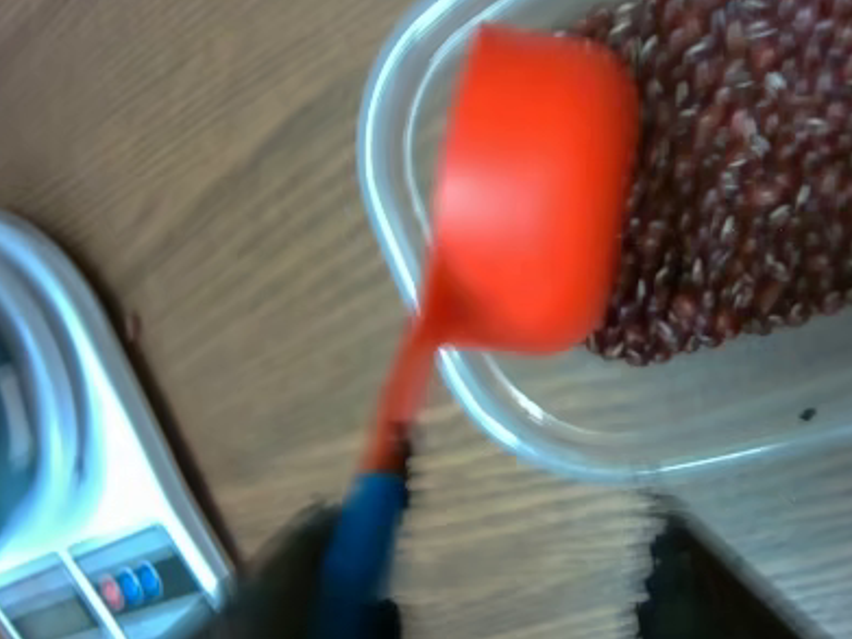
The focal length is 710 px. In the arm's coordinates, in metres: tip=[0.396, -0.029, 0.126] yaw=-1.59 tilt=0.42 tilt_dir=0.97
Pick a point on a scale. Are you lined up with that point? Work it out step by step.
Scale: pixel (103, 574)
Going straight down, the gripper lands at: (649, 345)
Gap right in the image ≈ -0.238 m
Gap up in the image ≈ -0.135 m
Image right, in the arm's axes = (cos(yaw), sin(yaw)) = (cos(-1.59), sin(-1.59)) = (-0.019, -1.000)
Image up, in the arm's axes = (-sin(yaw), cos(yaw)) = (1.000, -0.019)
Move = gap right * image right + gap up * image up = -0.238 * (-0.019, -1.000) + (-0.135) * (1.000, -0.019) = (-0.130, 0.241) m
New position = tip + move = (0.396, -0.029) + (-0.130, 0.241) = (0.266, 0.212) m
Distance to move = sqrt((-0.130)^2 + 0.241^2) = 0.274 m
Lined up (within 0.02 m)? 0.274 >= 0.02, so no
